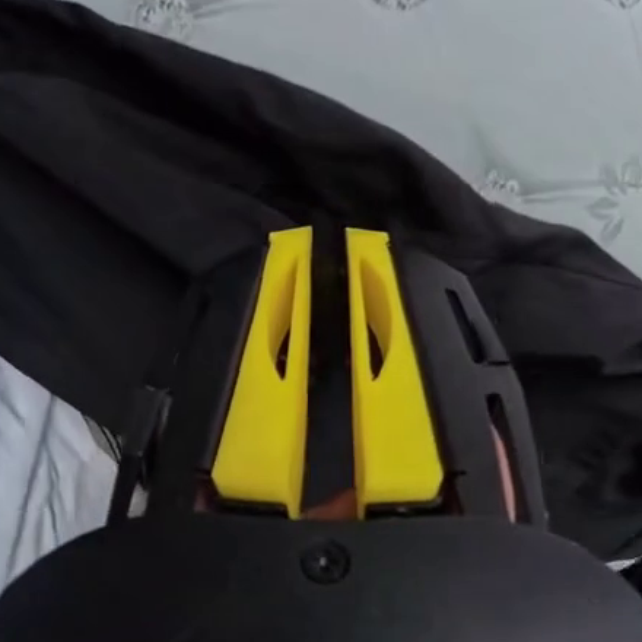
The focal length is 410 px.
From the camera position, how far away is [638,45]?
0.16 meters

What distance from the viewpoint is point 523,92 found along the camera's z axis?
0.19 metres

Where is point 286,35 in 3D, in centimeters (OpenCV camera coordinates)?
(-1.8, -15.0, 18.1)

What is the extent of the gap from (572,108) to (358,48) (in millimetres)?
130

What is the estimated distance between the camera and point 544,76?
0.18m

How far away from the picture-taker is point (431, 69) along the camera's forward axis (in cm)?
18.6

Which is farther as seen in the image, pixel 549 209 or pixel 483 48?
pixel 549 209

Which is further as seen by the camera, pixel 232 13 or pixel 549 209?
pixel 549 209

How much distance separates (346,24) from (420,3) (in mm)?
42

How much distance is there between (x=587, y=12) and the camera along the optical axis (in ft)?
0.52

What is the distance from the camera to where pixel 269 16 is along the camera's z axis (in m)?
0.18

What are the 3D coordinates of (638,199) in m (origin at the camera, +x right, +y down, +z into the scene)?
(0.205, -0.068, 0.209)

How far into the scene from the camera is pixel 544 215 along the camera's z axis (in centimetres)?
22.1

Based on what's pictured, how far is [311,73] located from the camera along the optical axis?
7.53 inches

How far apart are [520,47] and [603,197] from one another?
0.11m

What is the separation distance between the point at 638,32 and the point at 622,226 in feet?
0.40

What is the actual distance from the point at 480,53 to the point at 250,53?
127 millimetres

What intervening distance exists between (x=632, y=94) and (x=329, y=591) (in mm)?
281

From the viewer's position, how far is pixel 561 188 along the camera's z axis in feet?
0.69

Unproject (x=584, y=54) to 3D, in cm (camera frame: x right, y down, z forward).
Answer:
(15.4, -14.4, 17.2)
